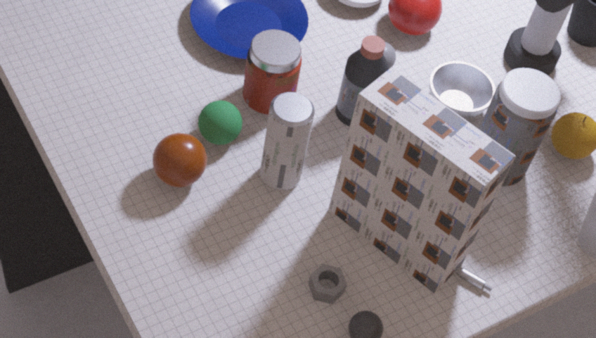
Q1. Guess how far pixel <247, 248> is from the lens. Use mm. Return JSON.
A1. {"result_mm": 1178}

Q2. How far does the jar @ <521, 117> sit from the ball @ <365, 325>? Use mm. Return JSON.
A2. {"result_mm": 317}

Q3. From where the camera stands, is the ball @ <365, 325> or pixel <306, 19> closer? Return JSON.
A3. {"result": "ball @ <365, 325>"}

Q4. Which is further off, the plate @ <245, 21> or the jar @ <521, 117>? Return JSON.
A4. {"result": "plate"}

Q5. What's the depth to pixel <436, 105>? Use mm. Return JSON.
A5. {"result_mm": 1058}

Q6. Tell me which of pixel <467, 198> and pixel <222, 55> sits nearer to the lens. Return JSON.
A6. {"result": "pixel <467, 198>"}

